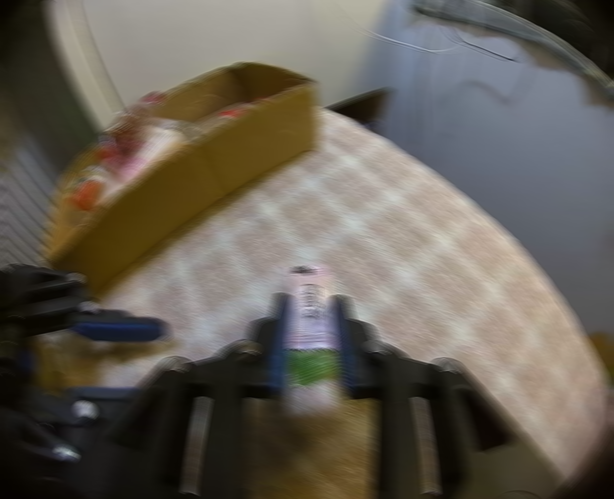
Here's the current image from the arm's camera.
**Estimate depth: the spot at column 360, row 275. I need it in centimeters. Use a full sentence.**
The camera's distance to the spot at column 360, row 275 comes out to 13.6 cm.

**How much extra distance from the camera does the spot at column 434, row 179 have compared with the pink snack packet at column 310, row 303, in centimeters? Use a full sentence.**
Behind the pink snack packet at column 310, row 303, at a greater camera distance, sits the spot at column 434, row 179, by 4.5 cm.

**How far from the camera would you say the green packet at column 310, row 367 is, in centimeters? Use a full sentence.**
Seen from the camera, the green packet at column 310, row 367 lies at a depth of 11.0 cm.

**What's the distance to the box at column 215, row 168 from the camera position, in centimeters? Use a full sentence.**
The depth of the box at column 215, row 168 is 14.6 cm.

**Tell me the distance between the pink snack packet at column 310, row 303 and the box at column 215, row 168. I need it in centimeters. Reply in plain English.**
Straight-line distance, the pink snack packet at column 310, row 303 to the box at column 215, row 168: 10.7 cm.

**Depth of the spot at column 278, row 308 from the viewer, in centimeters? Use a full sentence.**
The spot at column 278, row 308 is at a depth of 10.7 cm.

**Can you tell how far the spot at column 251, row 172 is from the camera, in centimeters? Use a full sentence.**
The range from the camera to the spot at column 251, row 172 is 17.1 cm.

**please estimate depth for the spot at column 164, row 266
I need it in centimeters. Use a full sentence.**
The distance from the camera to the spot at column 164, row 266 is 15.3 cm.

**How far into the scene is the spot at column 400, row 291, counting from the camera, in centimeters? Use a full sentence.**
The spot at column 400, row 291 sits 12.8 cm from the camera.

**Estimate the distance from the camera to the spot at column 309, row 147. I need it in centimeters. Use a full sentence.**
From where the picture was taken, the spot at column 309, row 147 is about 19.1 cm away.

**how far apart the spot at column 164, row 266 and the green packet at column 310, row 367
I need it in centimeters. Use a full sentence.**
A straight line from the spot at column 164, row 266 to the green packet at column 310, row 367 would be 12.5 cm long.

